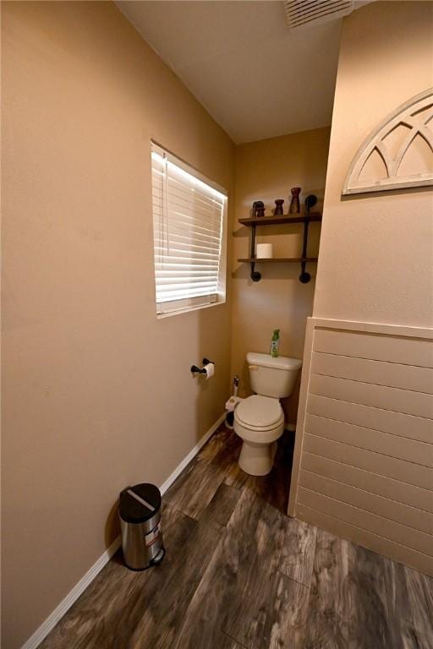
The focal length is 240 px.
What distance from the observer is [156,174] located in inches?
50.4

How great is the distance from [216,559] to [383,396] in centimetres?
115

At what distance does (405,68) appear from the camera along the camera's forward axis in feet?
3.15

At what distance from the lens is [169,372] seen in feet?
4.91

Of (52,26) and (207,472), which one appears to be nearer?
(52,26)

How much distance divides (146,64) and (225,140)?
2.81 feet

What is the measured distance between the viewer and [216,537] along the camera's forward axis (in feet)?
4.29

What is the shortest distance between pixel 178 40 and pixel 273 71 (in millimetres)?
515

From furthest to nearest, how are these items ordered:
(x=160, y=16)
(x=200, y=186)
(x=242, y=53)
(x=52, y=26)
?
1. (x=200, y=186)
2. (x=242, y=53)
3. (x=160, y=16)
4. (x=52, y=26)

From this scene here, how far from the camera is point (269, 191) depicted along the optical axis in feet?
6.47

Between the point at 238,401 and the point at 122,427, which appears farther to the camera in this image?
the point at 238,401

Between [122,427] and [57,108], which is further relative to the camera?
[122,427]

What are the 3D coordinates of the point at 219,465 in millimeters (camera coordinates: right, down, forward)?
(22, 1049, 1805)

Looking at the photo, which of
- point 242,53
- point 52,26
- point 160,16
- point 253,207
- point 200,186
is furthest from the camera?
point 253,207

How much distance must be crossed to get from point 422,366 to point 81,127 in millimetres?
1657

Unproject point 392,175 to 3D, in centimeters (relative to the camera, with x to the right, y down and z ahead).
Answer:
(72, -61, 98)

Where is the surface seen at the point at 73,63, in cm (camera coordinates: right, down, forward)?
(-50, -91, 84)

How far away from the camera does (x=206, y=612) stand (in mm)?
1021

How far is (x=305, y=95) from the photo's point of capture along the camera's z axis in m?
1.48

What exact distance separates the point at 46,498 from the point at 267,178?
235 centimetres

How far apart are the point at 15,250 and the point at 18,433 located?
586 mm

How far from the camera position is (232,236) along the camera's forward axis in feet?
7.00

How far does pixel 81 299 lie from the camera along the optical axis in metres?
0.95
